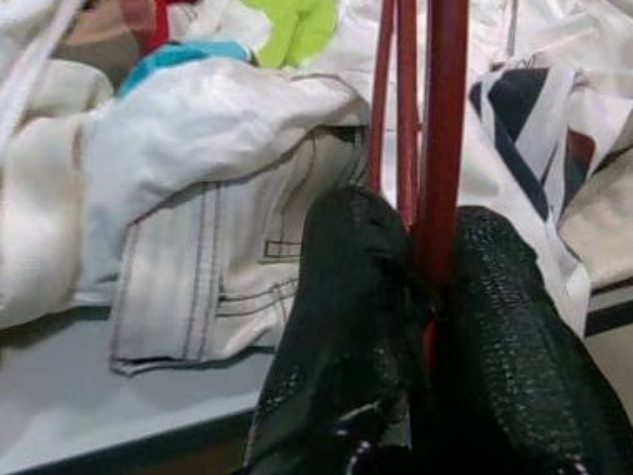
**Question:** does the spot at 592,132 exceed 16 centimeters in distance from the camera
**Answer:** Yes.

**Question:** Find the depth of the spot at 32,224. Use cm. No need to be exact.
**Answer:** Around 27 centimeters.

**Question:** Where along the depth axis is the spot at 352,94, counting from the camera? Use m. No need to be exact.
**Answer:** Around 0.30 meters.

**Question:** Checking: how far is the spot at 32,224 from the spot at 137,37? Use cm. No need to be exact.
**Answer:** Around 13 centimeters.

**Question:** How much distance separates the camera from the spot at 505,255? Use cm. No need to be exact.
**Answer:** Around 8 centimeters.

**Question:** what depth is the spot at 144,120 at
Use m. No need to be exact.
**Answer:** Around 0.27 meters.

